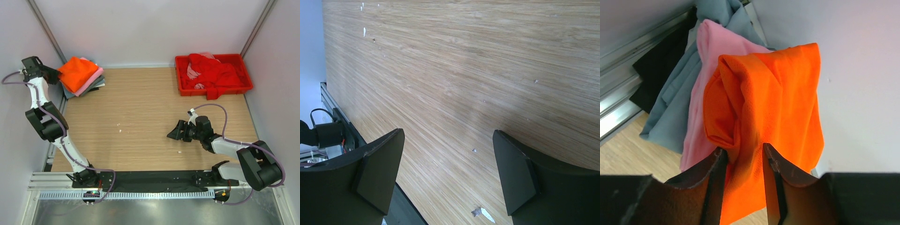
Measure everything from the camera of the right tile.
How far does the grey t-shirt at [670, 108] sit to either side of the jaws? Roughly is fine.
86 millimeters left

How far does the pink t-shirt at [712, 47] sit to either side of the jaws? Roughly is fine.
31 millimeters left

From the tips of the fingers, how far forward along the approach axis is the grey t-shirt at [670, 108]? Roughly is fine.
55 millimeters

